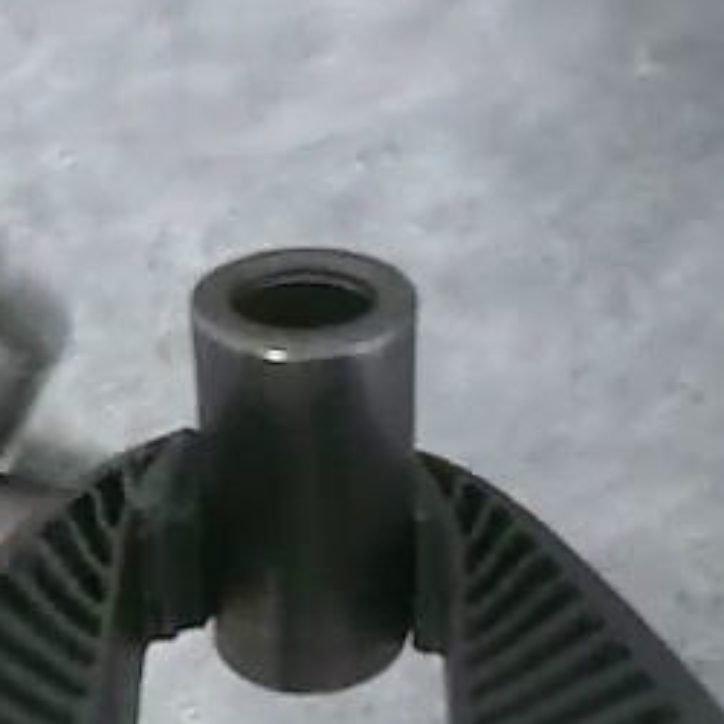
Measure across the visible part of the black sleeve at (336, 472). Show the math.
Real span: about 1.8 cm
Edges: (212, 472), (412, 472)
Apparent span = 412 - 212 = 200 px
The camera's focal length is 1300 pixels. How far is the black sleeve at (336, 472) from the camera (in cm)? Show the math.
Distance from the camera = focal length * real span / apparent span = 1300 * 1.8 / 200 = 11.7 cm
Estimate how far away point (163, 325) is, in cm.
24.9
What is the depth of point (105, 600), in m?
0.104
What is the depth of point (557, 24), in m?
0.242
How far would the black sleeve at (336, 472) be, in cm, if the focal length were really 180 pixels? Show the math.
Distance from the camera = focal length * real span / apparent span = 180 * 1.8 / 200 = 1.6 cm
